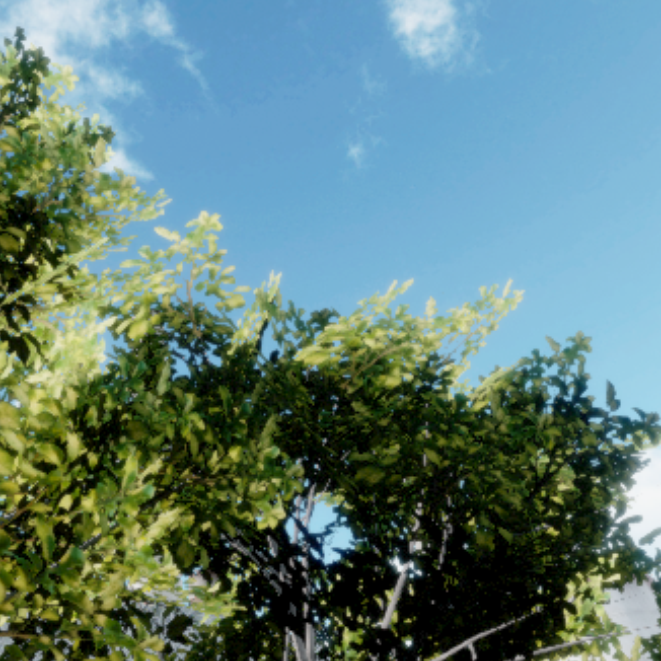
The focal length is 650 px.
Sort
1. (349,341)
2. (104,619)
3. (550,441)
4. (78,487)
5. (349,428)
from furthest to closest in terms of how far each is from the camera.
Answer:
(349,428) > (550,441) > (349,341) > (78,487) > (104,619)

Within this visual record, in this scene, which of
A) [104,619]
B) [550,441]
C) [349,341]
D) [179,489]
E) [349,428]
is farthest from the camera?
[349,428]

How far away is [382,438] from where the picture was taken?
20.1 ft

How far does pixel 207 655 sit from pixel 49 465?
6.38 m

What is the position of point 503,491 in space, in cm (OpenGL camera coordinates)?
(178, -170, -719)

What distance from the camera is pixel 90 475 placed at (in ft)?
12.9

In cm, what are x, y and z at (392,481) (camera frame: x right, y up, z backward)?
(57, -150, -664)

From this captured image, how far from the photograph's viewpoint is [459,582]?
745 centimetres

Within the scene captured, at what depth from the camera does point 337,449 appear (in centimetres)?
723

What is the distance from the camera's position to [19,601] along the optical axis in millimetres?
3479

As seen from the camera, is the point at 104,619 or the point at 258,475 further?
the point at 258,475

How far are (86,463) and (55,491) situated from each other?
1.22 ft

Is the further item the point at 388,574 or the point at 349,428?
the point at 349,428

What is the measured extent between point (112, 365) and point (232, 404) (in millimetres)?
1499

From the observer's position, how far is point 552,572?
298 inches

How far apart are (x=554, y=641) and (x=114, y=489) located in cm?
535

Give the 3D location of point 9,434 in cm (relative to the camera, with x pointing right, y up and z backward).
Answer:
(-208, -67, -400)

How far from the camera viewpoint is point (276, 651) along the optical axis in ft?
31.3

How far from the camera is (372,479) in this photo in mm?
6634

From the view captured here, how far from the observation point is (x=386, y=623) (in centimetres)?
653

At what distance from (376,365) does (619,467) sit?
285cm

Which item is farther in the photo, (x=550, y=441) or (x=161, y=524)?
(x=550, y=441)

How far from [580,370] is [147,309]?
5101 mm
